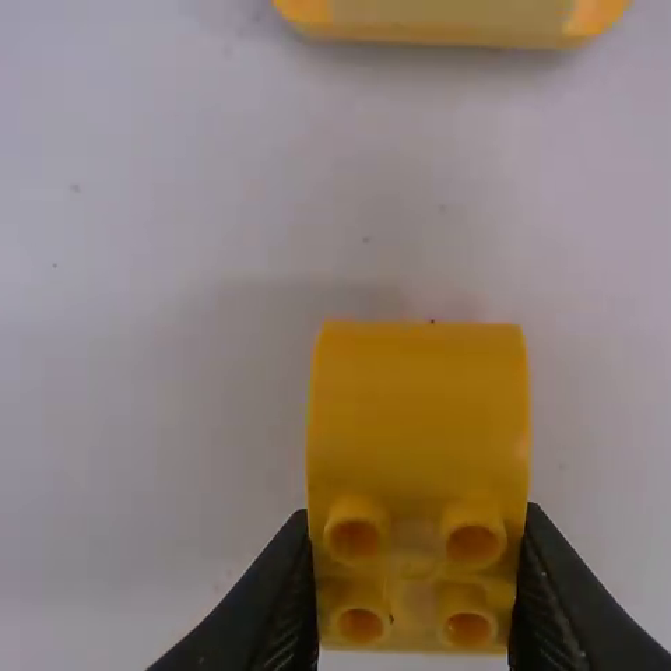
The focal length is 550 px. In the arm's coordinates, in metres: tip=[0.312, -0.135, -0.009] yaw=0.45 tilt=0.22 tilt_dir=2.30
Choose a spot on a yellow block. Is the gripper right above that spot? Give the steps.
Yellow block: pixel (418, 406)
Spot straight below the gripper: (414, 538)
Offset right in the picture ≈ 0.001 m
Offset up in the picture ≈ 0.028 m
Picture right, in the arm's axes = (cos(yaw), sin(yaw)) = (cos(0.45), sin(0.45)) = (0.900, 0.435)
Picture up, in the arm's axes = (-sin(yaw), cos(yaw)) = (-0.435, 0.900)
Move = offset right · picture right + offset up · picture up = 0.001 · (0.900, 0.435) + 0.028 · (-0.435, 0.900) = (-0.011, 0.026) m
New position = tip + move = (0.312, -0.135) + (-0.011, 0.026) = (0.301, -0.109) m
Distance to move = √((-0.011)² + 0.026²) = 0.028 m
Lined up (within 0.02 m)? 0.028 ≥ 0.02, so no
